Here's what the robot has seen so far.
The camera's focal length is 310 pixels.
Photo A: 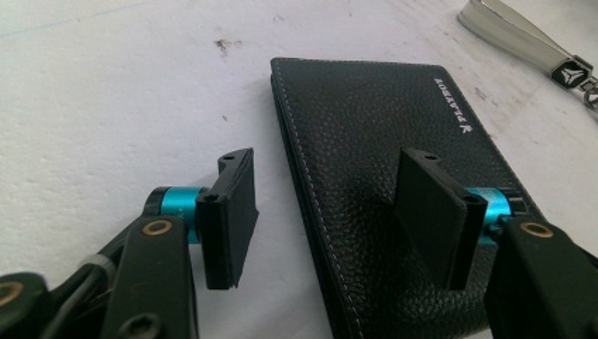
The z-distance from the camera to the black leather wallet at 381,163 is 107 mm.
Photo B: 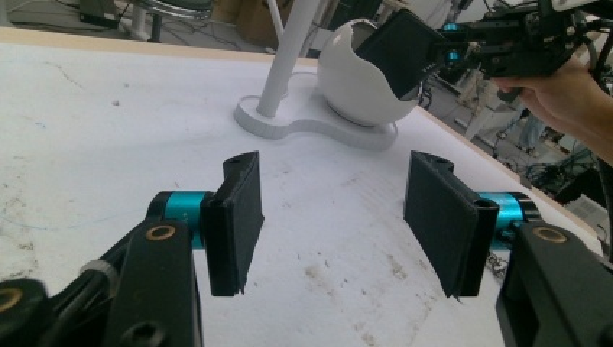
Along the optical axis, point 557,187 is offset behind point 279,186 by 2162 mm.
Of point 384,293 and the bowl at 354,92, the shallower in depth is point 384,293.
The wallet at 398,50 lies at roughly 332 mm from the camera.
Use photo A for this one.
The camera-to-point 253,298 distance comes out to 95 mm.
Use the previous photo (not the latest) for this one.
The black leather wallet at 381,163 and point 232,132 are 59 mm apart.
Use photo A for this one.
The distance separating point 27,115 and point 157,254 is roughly 93 mm.
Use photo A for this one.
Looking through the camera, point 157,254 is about 55 mm away.
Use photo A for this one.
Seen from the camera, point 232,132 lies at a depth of 123 mm.
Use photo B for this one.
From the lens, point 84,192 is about 182 mm away.
